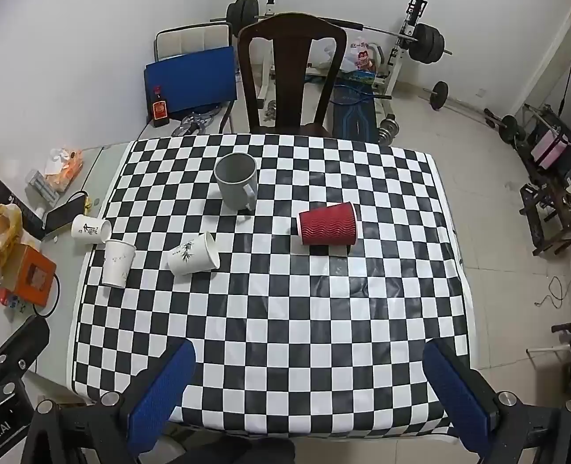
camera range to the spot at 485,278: 52 in
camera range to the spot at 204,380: 17 in
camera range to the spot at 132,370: 17 in
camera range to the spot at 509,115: 76 in
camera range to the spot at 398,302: 20 in
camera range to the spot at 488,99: 79 in
